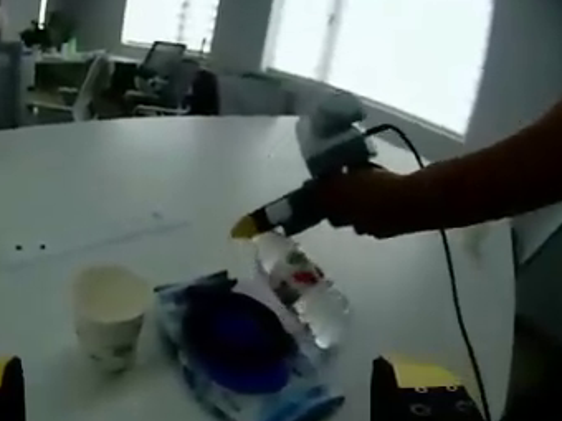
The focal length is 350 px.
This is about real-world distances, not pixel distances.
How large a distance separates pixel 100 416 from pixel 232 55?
3144mm

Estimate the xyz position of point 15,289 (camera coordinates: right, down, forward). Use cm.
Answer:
(-29.5, 9.6, 30.8)

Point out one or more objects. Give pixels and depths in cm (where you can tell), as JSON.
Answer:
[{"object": "black cable", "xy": [458, 312]}, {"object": "white paper cup", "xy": [109, 312], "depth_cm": 24.3}, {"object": "power strip", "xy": [98, 231], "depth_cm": 45.1}, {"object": "blue packet", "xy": [242, 345], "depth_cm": 33.1}]

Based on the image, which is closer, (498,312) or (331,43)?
(498,312)

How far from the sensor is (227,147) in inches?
35.47

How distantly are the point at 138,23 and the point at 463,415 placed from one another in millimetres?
4683

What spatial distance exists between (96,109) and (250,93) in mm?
1033

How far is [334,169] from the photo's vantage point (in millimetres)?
345

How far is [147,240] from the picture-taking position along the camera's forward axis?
1.534ft

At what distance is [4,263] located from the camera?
334 mm

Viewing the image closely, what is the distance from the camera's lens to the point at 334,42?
7.938ft

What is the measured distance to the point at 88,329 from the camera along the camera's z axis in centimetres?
23.6

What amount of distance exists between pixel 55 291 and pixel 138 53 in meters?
4.189

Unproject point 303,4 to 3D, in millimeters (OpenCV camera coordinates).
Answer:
(247, -1645, 2480)

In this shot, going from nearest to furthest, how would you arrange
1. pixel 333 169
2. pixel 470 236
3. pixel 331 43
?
pixel 333 169 < pixel 470 236 < pixel 331 43

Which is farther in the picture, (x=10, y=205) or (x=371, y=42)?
(x=371, y=42)

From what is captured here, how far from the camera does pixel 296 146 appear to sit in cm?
104.9

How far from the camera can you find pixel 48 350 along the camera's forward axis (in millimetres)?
263
